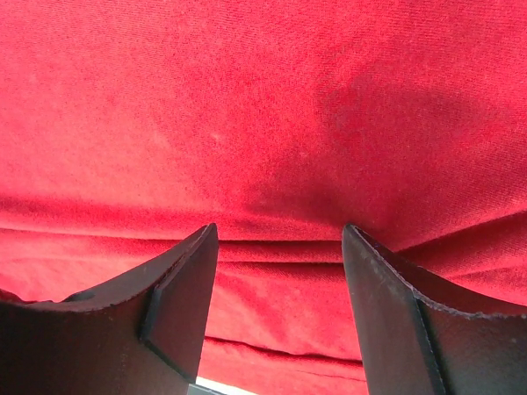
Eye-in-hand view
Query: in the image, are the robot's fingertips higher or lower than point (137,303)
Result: higher
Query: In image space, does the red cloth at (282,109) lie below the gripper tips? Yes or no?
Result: no
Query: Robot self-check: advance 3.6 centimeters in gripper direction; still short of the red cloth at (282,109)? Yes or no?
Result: no
